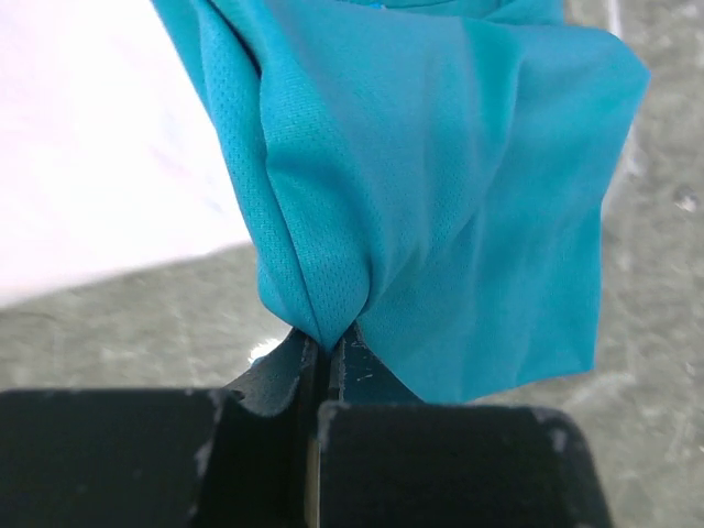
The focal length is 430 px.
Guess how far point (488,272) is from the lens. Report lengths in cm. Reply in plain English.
Depth: 22.0 cm.
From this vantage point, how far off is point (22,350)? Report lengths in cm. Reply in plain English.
Its depth is about 29.2 cm.
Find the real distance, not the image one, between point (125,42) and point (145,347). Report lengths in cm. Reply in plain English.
Straight line: 18.4 cm.
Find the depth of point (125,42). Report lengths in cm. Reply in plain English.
Point (125,42) sits about 23.3 cm away.
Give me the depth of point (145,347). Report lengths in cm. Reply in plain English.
28.5 cm.
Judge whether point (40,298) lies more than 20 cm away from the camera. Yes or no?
yes
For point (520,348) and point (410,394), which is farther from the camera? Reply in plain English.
Point (520,348), it's more distant.
